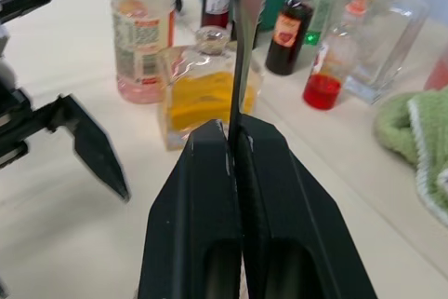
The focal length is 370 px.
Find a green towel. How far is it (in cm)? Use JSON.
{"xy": [439, 129], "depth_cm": 32.4}
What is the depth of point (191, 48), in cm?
33.0
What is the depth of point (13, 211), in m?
0.289
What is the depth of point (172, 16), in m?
0.348
